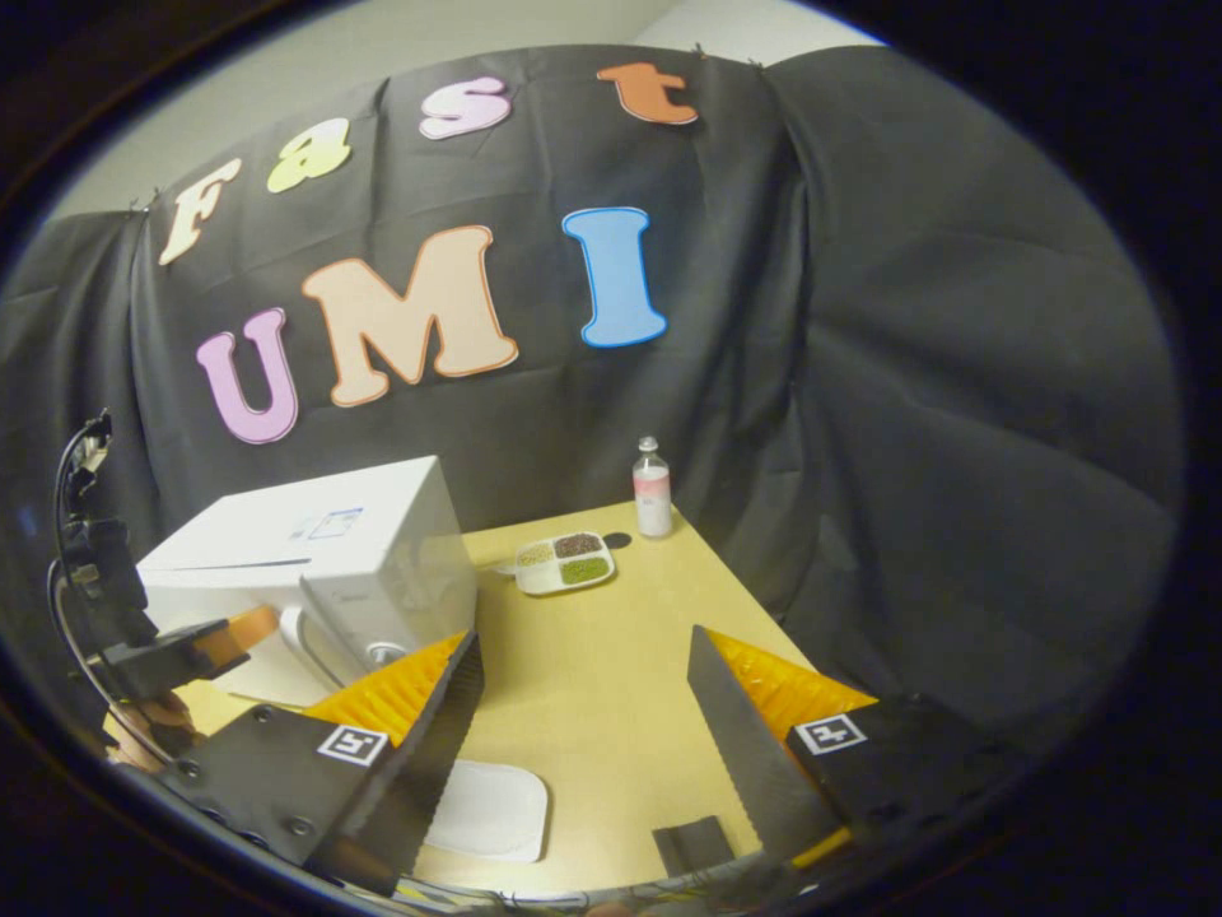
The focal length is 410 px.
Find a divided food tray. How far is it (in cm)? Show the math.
Location: (561, 562)
Opposite edges: (514, 574), (610, 553)
Size in the image = √((610 − 514)² + (574 − 553)²) = 98 px
Actual size ≈ 16.0 cm
Distance = focal length × actual size / size in the image = 410 × 16.0 / 98 = 66.9 cm
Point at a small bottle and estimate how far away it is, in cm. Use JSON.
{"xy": [653, 492], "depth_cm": 64.9}
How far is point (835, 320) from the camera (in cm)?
62.3
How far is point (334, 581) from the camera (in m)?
0.280
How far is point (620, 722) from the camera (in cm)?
34.6
